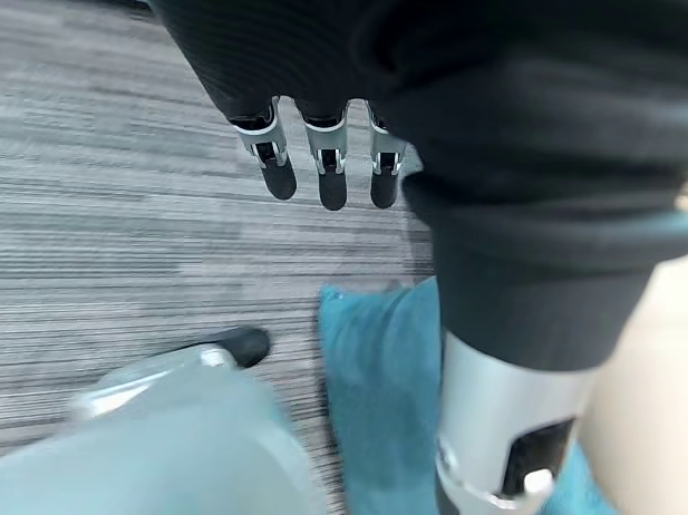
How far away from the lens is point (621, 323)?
0.194ft

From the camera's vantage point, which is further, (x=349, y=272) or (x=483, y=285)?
(x=349, y=272)

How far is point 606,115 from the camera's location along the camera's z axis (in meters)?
0.04

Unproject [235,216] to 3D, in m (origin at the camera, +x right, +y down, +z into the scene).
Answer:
(-0.183, -0.068, 0.603)

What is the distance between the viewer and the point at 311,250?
0.63m

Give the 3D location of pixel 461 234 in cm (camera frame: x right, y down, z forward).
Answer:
(2.0, -0.4, 6.0)

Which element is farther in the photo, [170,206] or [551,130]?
[170,206]

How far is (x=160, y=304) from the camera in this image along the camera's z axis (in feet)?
1.71

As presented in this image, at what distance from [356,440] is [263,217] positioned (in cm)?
38.8

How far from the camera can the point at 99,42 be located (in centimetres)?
61.7

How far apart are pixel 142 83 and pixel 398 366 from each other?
62.4 cm

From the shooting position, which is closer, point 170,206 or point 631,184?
point 631,184

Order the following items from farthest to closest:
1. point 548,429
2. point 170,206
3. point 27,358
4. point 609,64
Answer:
point 170,206 > point 27,358 > point 548,429 > point 609,64

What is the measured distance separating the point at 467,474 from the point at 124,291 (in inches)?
21.88

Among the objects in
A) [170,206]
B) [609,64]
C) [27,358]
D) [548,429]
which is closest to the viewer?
[609,64]

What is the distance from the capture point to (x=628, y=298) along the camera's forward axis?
0.185 feet

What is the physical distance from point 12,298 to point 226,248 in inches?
10.95

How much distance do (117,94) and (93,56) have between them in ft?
0.26

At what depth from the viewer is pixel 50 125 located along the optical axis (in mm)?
549

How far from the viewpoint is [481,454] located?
7.4cm

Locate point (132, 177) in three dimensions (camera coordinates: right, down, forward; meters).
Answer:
(-0.331, -0.123, 0.566)

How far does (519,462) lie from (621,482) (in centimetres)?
37.6

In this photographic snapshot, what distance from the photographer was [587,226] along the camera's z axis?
0.169 ft
